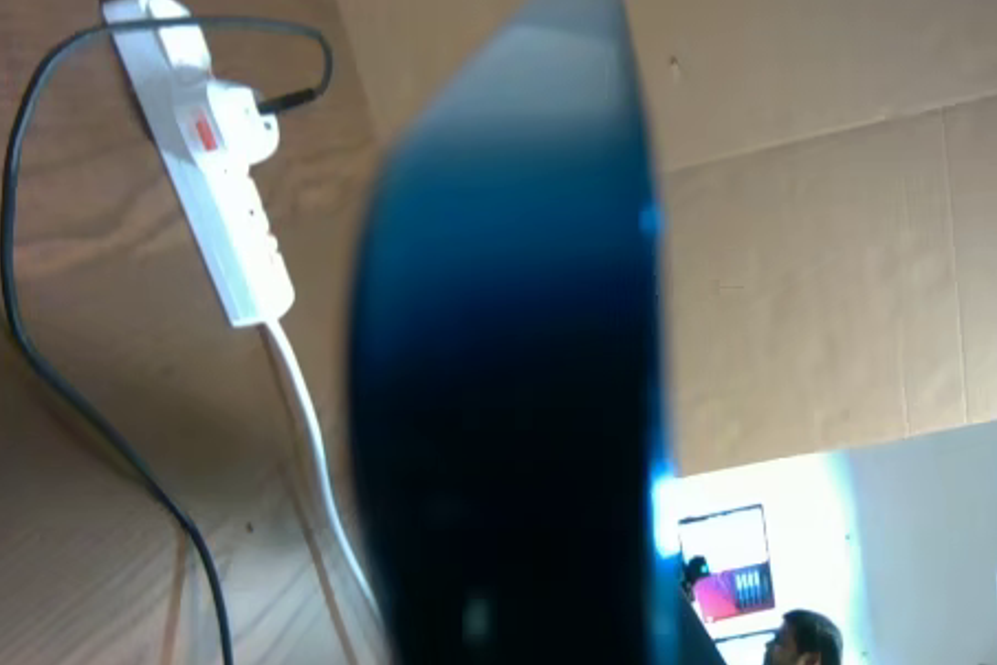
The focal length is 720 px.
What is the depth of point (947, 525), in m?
3.445
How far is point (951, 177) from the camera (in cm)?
83.1
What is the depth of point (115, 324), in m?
0.379
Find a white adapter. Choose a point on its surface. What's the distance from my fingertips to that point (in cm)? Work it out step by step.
Where the fingertips would meet: at (600, 614), depth ≈ 9.5 cm
White adapter: at (214, 137), depth ≈ 42.5 cm
Forward = object depth - fingertip depth = 42.5 - 9.5 = 33.0 cm
Right of the fingertips ≈ -23.4 cm
Down from the fingertips ≈ -16.7 cm
Distance = sqrt(forward^2 + right^2 + down^2) = sqrt(33.0^2 + (-23.4)^2 + (-16.7)^2) = 43.8 cm
